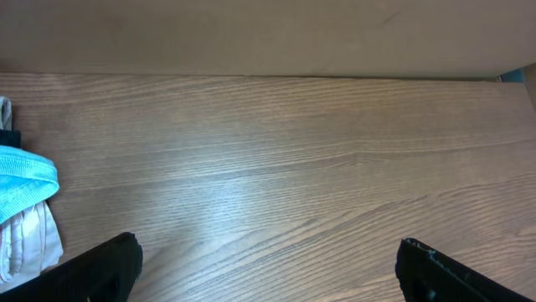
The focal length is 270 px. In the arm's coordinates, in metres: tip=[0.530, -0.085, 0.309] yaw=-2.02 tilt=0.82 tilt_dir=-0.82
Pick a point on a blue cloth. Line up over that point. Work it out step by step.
Blue cloth: at (28, 173)
Going straight down, the gripper lands at: (186, 235)
Gap right in the image ≈ -0.162 m
Gap up in the image ≈ 0.057 m
Image right, in the arm's axes = (cos(yaw), sin(yaw)) = (cos(-2.02), sin(-2.02)) = (-0.434, -0.901)
Image up, in the arm's axes = (-sin(yaw), cos(yaw)) = (0.901, -0.434)
Move = gap right × image right + gap up × image up = -0.162 × (-0.434, -0.901) + 0.057 × (0.901, -0.434) = (0.122, 0.121) m
Goal = tip + move = (0.530, -0.085) + (0.122, 0.121) = (0.652, 0.036) m
Length of the move = √(0.122² + 0.121²) = 0.172 m
Lined up before the move (within 0.02 m)? 0.172 ≥ 0.02, so no
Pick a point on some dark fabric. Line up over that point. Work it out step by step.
Dark fabric: at (10, 137)
Going straight down, the gripper lands at: (186, 235)
Gap right in the image ≈ -0.197 m
Gap up in the image ≈ 0.100 m
Image right, in the arm's axes = (cos(yaw), sin(yaw)) = (cos(-2.02), sin(-2.02)) = (-0.434, -0.901)
Image up, in the arm's axes = (-sin(yaw), cos(yaw)) = (0.901, -0.434)
Move = gap right × image right + gap up × image up = -0.197 × (-0.434, -0.901) + 0.100 × (0.901, -0.434) = (0.176, 0.134) m
Goal = tip + move = (0.530, -0.085) + (0.176, 0.134) = (0.706, 0.049) m
Length of the move = √(0.176² + 0.134²) = 0.221 m
Lined up before the move (within 0.02 m)? 0.221 ≥ 0.02, so no
